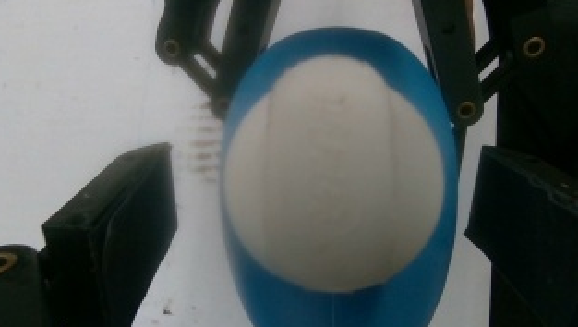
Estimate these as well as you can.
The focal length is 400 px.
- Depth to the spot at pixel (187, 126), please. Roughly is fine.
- 35 cm
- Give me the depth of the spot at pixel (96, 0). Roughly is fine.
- 38 cm
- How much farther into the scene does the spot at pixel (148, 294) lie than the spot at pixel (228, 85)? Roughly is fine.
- 24 cm
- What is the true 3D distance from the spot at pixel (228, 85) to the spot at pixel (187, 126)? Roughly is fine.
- 26 cm
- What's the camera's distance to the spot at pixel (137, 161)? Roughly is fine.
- 11 cm
